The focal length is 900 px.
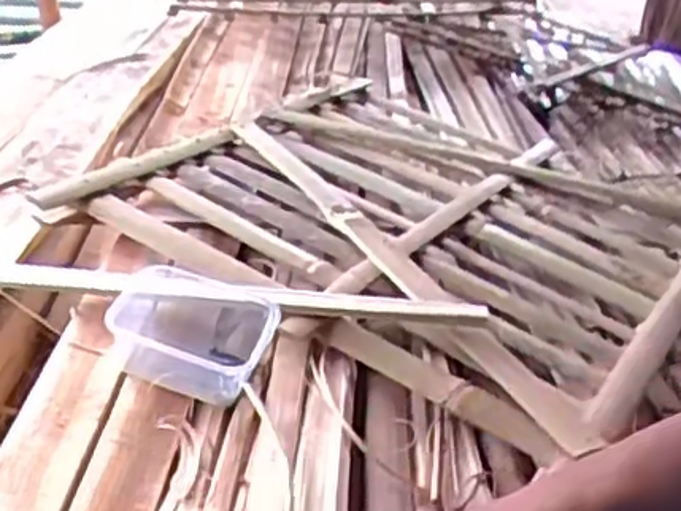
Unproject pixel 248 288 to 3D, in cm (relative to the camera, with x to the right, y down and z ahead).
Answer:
(-6.8, 2.4, 66.6)

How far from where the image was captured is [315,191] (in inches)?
32.51

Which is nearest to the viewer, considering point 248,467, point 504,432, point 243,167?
point 248,467

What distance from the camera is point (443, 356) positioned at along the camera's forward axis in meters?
0.678

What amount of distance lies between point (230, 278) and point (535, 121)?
0.671 meters

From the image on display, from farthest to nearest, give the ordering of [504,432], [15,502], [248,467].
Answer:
[504,432] > [248,467] > [15,502]

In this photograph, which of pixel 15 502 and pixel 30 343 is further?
pixel 30 343

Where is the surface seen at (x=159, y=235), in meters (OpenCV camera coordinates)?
(-0.147, -0.016, 0.727)

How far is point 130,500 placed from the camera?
527 mm

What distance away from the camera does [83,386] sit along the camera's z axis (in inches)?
23.57

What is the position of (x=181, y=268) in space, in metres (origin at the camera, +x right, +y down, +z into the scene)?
(-0.117, 0.010, 0.657)

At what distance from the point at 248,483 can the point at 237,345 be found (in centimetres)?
13.7

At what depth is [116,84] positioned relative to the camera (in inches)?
43.68

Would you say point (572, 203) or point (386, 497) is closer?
point (386, 497)

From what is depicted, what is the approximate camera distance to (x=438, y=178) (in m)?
0.908

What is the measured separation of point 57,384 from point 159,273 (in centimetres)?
10.9

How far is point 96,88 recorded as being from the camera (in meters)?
1.099

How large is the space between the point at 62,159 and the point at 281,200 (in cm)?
25.0

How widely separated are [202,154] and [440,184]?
9.38 inches

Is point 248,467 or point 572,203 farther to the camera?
point 572,203

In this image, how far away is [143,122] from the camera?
40.89 inches

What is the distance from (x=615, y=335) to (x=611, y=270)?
92 millimetres

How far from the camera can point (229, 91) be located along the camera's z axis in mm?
1038
